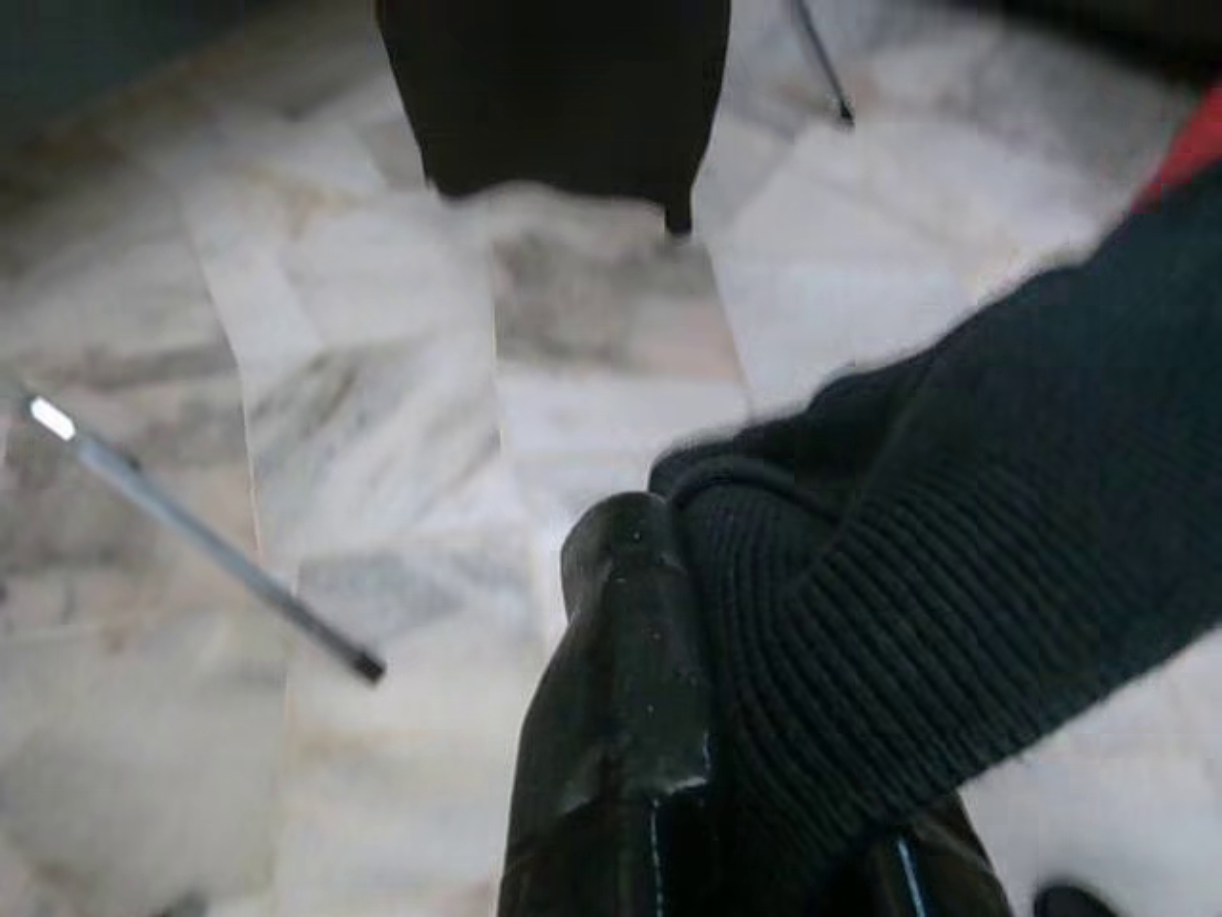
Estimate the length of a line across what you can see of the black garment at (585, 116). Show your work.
Real size ≈ 37.7 cm
Endpoints: (409, 116), (713, 116)
Apparent size = 713 − 409 = 304 px
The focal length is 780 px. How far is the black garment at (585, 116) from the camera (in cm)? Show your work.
Distance = focal length × real size / apparent size = 780 × 37.7 / 304 = 96.7 cm
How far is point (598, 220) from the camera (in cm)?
110.9
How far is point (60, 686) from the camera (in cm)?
80.8
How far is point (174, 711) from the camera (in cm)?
78.7
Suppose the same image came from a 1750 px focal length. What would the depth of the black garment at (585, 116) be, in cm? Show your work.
Distance = focal length × real size / apparent size = 1750 × 37.7 / 304 = 217.0 cm
